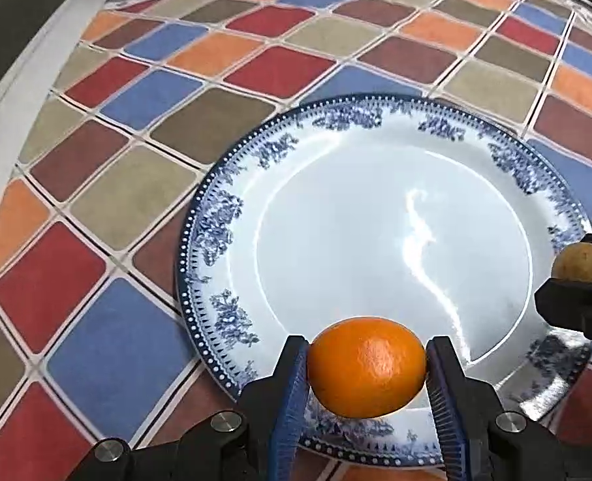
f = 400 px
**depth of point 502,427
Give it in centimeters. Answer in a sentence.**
Seen from the camera, point 502,427 lies at a depth of 6.7 centimeters.

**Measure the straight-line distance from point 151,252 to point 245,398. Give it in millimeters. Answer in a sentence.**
In the real scene, point 151,252 and point 245,398 are separated by 143 millimeters, point to point.

